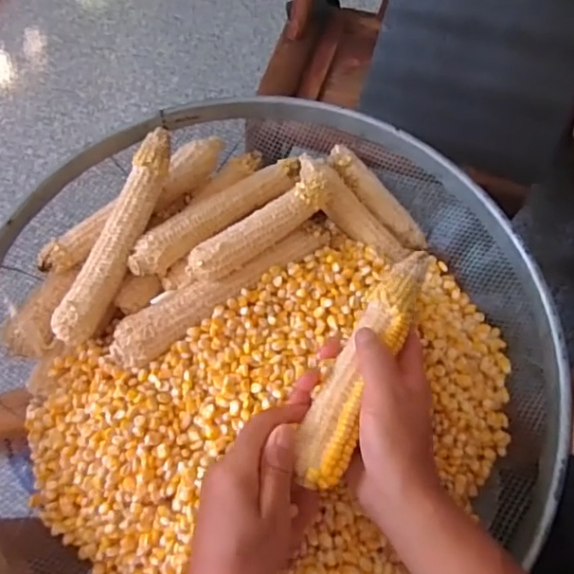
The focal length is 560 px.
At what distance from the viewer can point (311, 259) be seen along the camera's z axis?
53.2cm

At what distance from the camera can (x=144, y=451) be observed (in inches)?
18.61

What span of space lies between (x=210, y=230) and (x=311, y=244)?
9.6 cm

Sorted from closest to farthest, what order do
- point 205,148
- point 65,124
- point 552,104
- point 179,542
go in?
point 179,542
point 205,148
point 552,104
point 65,124

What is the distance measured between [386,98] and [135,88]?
63.5 cm

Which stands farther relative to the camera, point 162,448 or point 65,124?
point 65,124

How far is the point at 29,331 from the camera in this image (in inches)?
18.38

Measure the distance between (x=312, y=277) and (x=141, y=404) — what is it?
18.7 cm

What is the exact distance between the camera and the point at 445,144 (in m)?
0.716

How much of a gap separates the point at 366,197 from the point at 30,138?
2.708ft

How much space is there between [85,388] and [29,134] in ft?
2.587

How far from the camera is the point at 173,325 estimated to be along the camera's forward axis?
19.68 inches

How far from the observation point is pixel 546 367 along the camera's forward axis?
493 millimetres

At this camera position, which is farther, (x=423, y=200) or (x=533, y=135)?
(x=533, y=135)

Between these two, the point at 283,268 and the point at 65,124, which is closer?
the point at 283,268

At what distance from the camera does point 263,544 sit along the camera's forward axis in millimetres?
381

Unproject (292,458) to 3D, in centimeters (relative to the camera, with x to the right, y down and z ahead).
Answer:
(0.3, 11.8, 41.0)

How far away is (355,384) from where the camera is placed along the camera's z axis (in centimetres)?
43.4

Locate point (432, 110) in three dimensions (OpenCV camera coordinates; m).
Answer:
(0.185, -0.228, 0.712)

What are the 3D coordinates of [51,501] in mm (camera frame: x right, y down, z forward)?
(-198, 177, 484)

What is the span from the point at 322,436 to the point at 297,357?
0.329ft

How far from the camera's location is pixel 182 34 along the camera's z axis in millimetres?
1184

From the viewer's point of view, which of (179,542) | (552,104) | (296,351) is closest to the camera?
(179,542)
